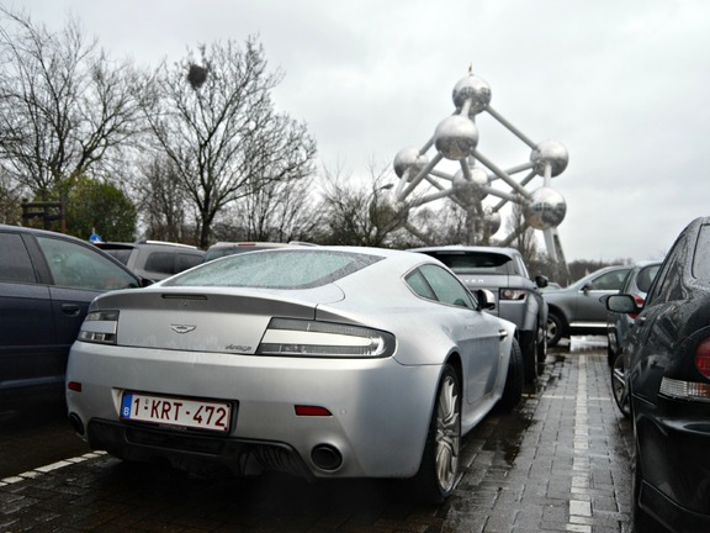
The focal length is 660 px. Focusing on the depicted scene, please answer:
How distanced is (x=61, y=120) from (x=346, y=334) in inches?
1153

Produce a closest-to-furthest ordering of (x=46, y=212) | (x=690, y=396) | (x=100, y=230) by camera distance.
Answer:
(x=690, y=396) → (x=46, y=212) → (x=100, y=230)

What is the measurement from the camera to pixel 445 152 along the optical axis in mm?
38230

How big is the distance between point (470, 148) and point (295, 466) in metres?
36.2

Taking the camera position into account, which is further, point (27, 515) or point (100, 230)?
point (100, 230)

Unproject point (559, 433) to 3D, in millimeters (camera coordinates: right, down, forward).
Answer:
(1648, 1350, 5360)

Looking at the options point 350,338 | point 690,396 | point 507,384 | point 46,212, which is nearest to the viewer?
point 690,396

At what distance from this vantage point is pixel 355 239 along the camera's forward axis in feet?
83.0

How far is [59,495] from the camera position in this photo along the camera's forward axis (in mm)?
3520

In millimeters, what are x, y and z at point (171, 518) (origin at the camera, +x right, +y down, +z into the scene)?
(-898, 1236, 3216)

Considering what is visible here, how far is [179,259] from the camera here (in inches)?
418

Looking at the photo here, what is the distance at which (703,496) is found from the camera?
6.84ft

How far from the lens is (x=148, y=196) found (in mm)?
34427

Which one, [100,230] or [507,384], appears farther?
[100,230]

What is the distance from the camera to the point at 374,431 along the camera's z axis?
9.50ft

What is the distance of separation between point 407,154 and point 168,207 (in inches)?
771

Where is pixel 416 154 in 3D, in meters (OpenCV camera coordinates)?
(4.36, -7.99, 47.28)

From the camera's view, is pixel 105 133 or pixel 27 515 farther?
pixel 105 133

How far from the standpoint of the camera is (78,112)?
29.1m

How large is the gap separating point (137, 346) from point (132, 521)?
848mm

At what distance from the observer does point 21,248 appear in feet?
16.4

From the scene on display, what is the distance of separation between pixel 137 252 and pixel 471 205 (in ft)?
103

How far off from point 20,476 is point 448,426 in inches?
98.9
